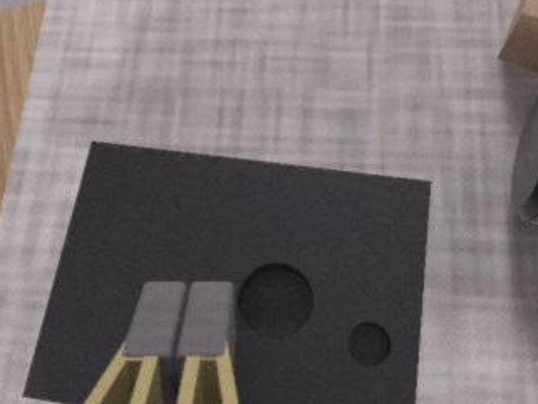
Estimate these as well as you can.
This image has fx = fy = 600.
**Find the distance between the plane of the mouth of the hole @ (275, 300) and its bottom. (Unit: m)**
0.010 m

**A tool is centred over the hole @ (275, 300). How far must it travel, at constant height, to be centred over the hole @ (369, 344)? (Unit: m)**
0.026 m

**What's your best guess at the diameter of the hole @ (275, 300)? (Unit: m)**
0.020 m

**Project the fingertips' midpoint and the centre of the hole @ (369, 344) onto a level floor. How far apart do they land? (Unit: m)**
0.043 m

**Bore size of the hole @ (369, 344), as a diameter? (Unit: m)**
0.011 m

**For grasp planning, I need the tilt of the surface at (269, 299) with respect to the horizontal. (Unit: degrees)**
0°

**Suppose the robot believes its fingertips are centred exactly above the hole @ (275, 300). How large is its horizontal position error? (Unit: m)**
0.020 m

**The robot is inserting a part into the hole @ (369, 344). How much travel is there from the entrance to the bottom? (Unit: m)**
0.007 m

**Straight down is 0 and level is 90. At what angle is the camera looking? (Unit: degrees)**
18°

